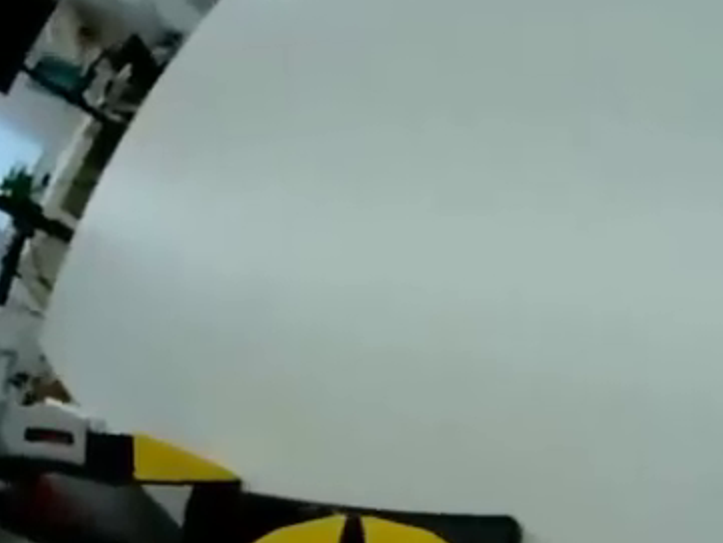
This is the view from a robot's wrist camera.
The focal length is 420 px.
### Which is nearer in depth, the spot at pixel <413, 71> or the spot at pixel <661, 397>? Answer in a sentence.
The spot at pixel <661, 397> sits closer.

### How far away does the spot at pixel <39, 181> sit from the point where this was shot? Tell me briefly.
Somewhere near 235.6 cm.

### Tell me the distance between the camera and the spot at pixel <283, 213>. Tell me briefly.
Close to 24.1 cm.

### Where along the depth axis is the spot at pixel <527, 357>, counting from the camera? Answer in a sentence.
The depth is 12.6 cm.

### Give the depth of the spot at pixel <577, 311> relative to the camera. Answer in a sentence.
The depth is 12.2 cm.

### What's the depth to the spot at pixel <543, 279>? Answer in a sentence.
It's roughly 13.4 cm from the lens.

